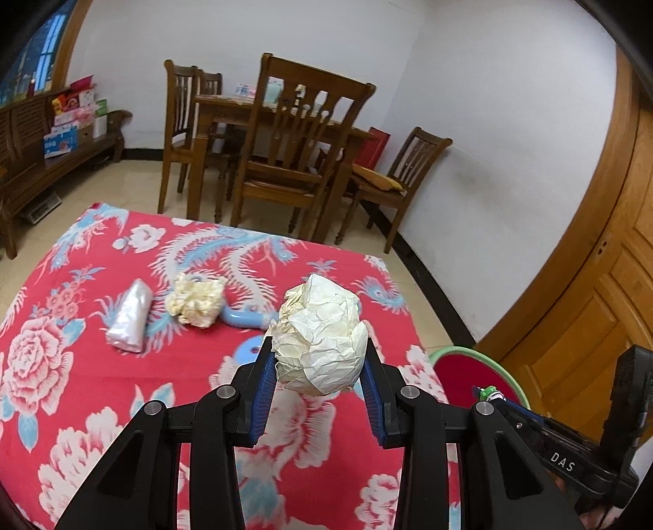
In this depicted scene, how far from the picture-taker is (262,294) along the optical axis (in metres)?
0.305

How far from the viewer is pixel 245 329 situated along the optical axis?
0.257 meters

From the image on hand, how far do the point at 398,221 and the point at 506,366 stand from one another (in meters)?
1.152

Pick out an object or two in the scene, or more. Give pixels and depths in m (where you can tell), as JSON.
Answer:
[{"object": "crumpled paper ball", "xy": [323, 338], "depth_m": 0.090}, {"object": "red floral desk", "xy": [61, 367]}]

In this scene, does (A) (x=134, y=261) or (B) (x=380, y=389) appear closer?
(B) (x=380, y=389)

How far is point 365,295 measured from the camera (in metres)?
0.375

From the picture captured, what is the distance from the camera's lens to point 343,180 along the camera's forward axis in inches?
46.83

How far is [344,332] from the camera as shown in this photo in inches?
3.66

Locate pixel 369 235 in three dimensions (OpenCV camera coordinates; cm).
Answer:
(37.4, -33.6, 190.7)

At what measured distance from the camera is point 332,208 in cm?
128.6

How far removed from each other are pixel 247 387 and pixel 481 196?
146.1 cm

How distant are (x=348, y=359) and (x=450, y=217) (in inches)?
59.98

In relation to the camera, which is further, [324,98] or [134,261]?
[324,98]

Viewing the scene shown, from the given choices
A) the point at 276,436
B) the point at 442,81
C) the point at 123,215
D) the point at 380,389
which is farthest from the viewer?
the point at 442,81

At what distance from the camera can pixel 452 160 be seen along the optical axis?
51.73 inches

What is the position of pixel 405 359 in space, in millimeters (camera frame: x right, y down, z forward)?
(108, 102, 297)

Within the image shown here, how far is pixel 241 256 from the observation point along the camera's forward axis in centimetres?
34.9

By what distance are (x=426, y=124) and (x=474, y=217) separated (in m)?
0.895
